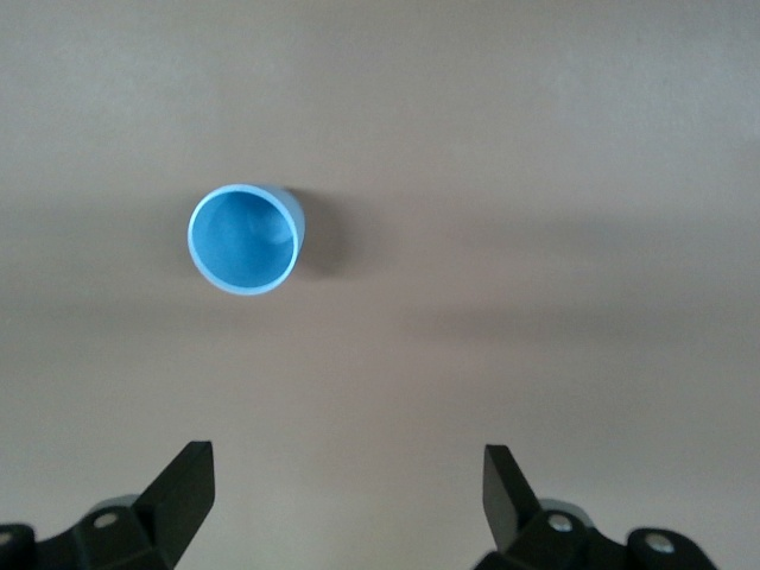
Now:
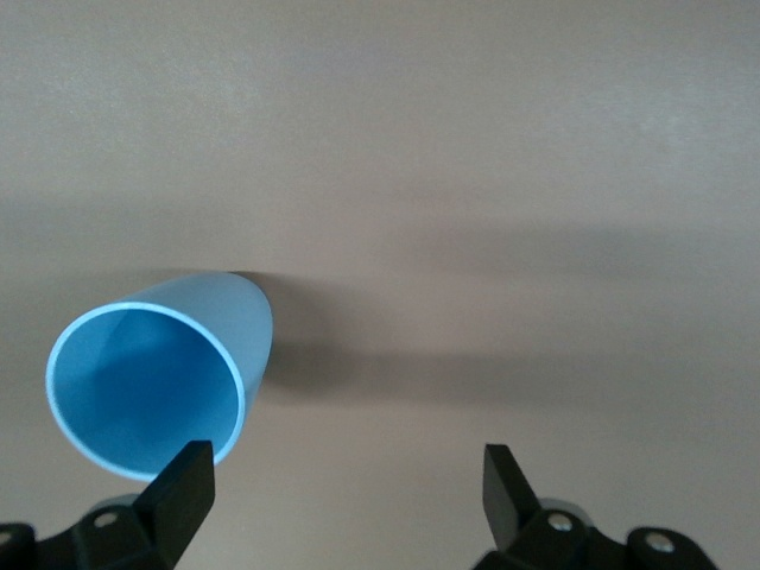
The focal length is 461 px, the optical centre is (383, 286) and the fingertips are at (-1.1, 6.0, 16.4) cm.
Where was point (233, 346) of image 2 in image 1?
[293, 216]
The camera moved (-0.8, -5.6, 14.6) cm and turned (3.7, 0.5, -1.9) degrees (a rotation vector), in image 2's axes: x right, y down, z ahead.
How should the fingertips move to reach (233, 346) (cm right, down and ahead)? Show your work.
In image 1: (293, 216)
Lens distortion: small
With the camera's turn undone = (293, 216) rotated by (-3.7, -0.5, 1.9) degrees = (291, 243)
Shift in y = 243 - 346 = -103 px
Pixels from centre = 243 - 286 = -43 px
Depth = (focal length * move down - pixels from centre * move ahead) / shift = (461 * (-5.6) - (-43) * 14.6) / (-103) = (-2581.6 - (-627.8)) / (-103) = -1953.8 / (-103) = 19.0 cm
Right of the camera = (x - centre x) * depth / focal length = (233 - 383) * 19.0 / 461 = -6.2 cm
Down from the camera = (y - centre y) * depth / focal length = (346 - 286) * 19.0 / 461 = 2.5 cm
Offset = (right, down, depth) - fingertips = (-6.2, 2.5, 19.0) - (-1.1, 6.0, 16.4) = (-5.1, -3.5, 2.6) cm
Between the fingers? no
